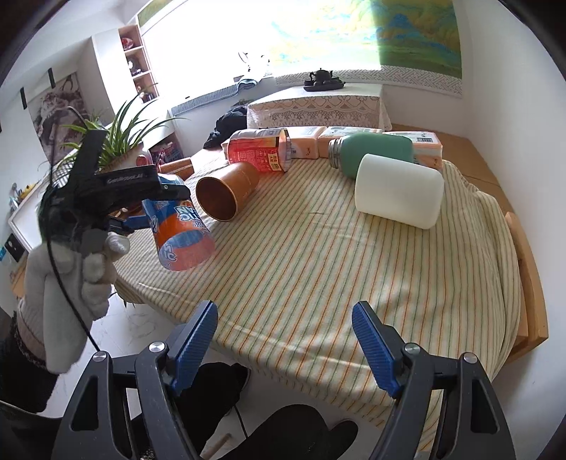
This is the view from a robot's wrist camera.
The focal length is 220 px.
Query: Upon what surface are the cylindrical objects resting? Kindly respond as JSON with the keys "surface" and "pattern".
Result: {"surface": "cloth-covered table", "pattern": "striped"}
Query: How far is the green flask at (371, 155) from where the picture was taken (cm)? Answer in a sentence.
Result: Relative to the camera, the green flask at (371, 155) sits at a depth of 22.6 cm.
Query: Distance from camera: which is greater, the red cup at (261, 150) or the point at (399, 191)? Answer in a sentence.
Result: Out of the red cup at (261, 150) and the point at (399, 191), the one further from the camera is the red cup.
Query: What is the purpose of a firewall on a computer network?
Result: A firewall monitors network traffic and blocks connections that its rules do not permit.
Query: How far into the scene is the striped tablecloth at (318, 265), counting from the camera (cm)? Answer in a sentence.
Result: The distance between the camera and the striped tablecloth at (318, 265) comes out to 22.9 cm.
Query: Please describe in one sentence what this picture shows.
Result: A gloved hand holds a black gripper grasping a blue and orange object at a table, where several cylindrical objects lie on their sides, while the dark jaws of another gripper appear in the foreground.
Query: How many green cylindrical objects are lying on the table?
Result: One
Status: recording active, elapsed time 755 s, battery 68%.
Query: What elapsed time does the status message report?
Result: 755 s
